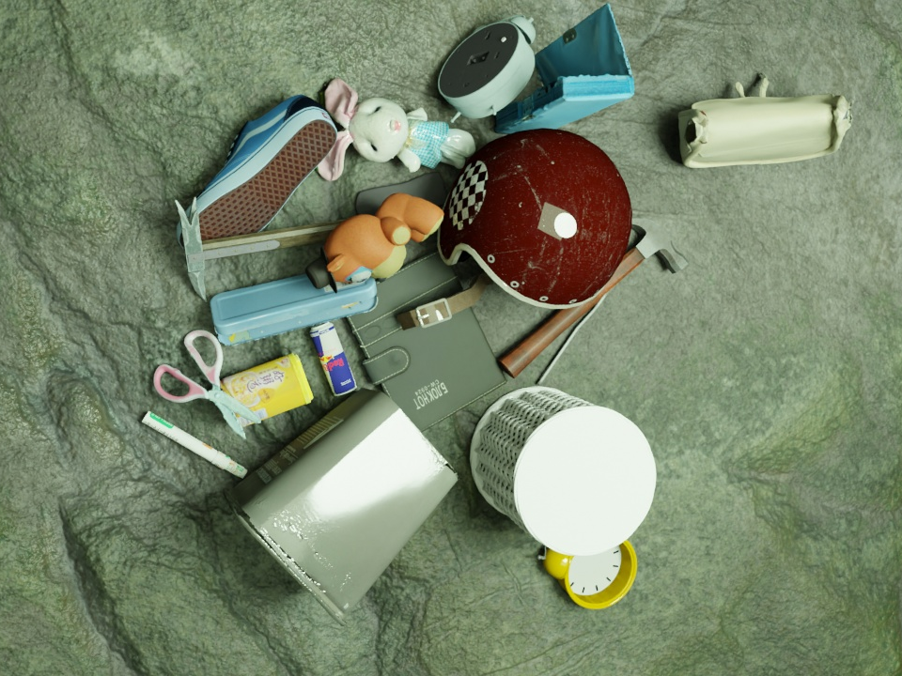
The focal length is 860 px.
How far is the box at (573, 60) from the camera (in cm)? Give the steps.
Edge pixels: (494, 124), (630, 65)
Physical span ≈ 18.1 cm
Span in pixels = sqrt((630 - 494)^2 + (124 - 65)^2) = 148 px
Depth = focal length * physical span / span in pixels = 860 * 18.1 / 148 = 105.2 cm
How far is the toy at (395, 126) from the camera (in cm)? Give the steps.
Edge pixels: (336, 134), (476, 145)
Physical span ≈ 17.6 cm
Span in pixels = sqrt((476 - 336)^2 + (145 - 134)^2) = 140 px
Depth = focal length * physical span / span in pixels = 860 * 17.6 / 140 = 108.1 cm
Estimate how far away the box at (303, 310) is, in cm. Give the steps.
Edge pixels: (212, 321), (377, 284)
Physical span ≈ 21.5 cm
Span in pixels = sqrt((377 - 212)^2 + (321 - 284)^2) = 169 px
Depth = focal length * physical span / span in pixels = 860 * 21.5 / 169 = 109.4 cm
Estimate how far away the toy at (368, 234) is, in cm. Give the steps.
Edge pixels: (312, 280), (442, 208)
Physical span ≈ 18.0 cm
Span in pixels = sqrt((442 - 312)^2 + (280 - 208)^2) = 149 px
Depth = focal length * physical span / span in pixels = 860 * 18.0 / 149 = 103.9 cm
